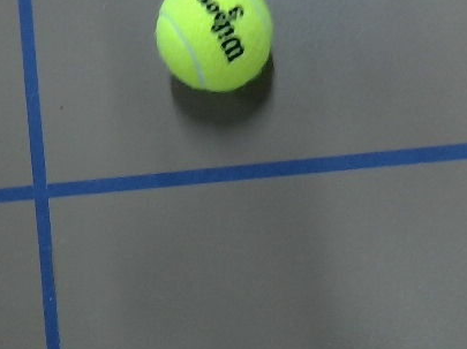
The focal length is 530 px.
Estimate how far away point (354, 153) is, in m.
0.356
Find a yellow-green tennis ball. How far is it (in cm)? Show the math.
Position in the image: (215, 22)
Edge pixels: (156, 23), (269, 39)
Apparent size = √((269 - 156)² + (39 - 23)²) = 114 px
True size ≈ 6.9 cm
Depth = focal length × true size / apparent size = 530 × 6.9 / 114 = 32.1 cm
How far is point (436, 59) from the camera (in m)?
0.348
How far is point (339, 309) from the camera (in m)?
0.358
